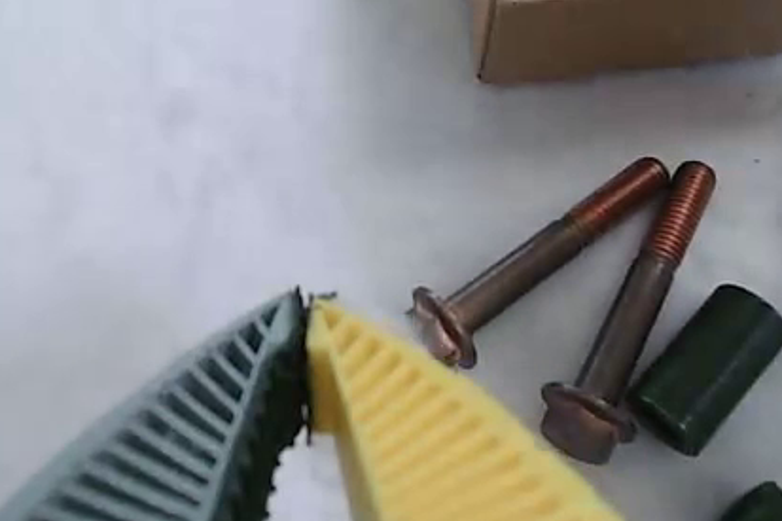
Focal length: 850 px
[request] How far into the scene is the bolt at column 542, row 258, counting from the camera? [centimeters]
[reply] 20.0 centimetres
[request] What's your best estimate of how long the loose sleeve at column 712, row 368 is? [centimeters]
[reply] 3.7 centimetres
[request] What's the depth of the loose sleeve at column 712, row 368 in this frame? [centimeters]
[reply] 18.0 centimetres
